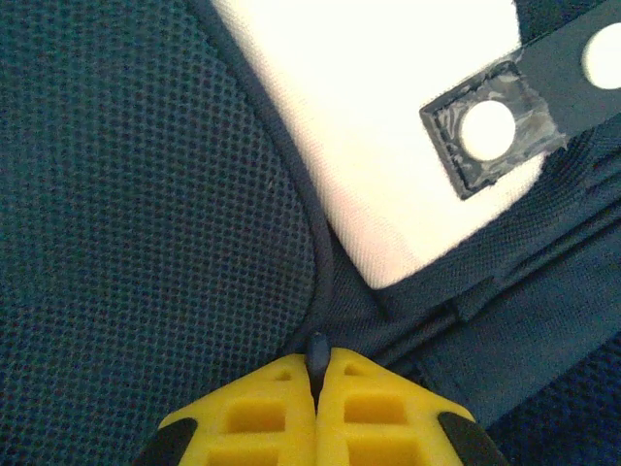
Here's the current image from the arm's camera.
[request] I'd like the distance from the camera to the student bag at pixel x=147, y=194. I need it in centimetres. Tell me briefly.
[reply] About 8.0 cm.
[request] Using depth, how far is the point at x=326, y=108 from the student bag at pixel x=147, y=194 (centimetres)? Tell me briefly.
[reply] Roughly 4.3 cm in a straight line.
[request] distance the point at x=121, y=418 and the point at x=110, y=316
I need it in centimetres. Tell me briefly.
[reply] Looks like 2.4 cm.
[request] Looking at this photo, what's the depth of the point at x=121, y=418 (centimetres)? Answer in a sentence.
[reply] It's about 8.6 cm away.
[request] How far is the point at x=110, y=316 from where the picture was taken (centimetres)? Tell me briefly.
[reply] 8.3 cm, roughly.
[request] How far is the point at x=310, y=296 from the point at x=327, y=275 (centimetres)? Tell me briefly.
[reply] Around 0.7 cm.
